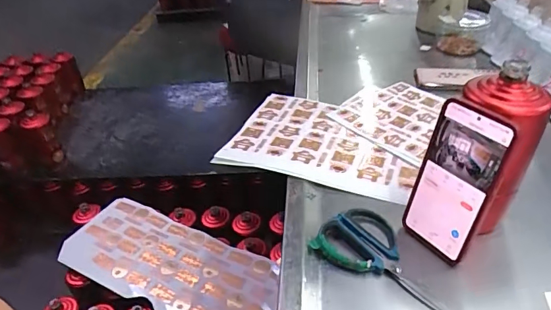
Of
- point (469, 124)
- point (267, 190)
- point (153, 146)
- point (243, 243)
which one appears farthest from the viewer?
point (153, 146)

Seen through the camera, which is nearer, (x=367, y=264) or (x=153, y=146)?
(x=367, y=264)

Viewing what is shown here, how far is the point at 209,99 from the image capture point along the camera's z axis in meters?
1.632

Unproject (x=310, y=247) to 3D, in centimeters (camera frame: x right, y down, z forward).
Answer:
(4.0, 10.6, 49.1)

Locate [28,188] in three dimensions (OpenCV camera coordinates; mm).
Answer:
(-759, 102, 1318)

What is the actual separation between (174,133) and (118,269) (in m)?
0.542

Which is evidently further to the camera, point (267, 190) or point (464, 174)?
point (267, 190)

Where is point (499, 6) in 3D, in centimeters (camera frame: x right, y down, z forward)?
(48.8, -32.2, 93.6)

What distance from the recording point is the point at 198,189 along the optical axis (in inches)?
51.30

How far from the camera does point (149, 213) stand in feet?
3.756

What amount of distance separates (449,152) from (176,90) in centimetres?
134.9

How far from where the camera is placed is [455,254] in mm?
470

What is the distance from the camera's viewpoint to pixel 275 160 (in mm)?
621

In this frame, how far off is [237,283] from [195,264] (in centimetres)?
11.8

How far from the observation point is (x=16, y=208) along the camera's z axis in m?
1.321

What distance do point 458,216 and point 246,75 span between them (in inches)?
60.35

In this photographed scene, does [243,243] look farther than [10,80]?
No

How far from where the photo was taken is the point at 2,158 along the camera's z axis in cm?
128.8

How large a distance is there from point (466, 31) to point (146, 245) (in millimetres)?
919

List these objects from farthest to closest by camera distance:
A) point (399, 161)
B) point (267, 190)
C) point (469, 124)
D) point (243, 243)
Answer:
point (267, 190), point (243, 243), point (399, 161), point (469, 124)

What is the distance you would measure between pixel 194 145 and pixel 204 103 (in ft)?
1.047

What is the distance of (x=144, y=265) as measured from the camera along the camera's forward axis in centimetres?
101.5

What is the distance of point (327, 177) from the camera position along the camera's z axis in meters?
0.595
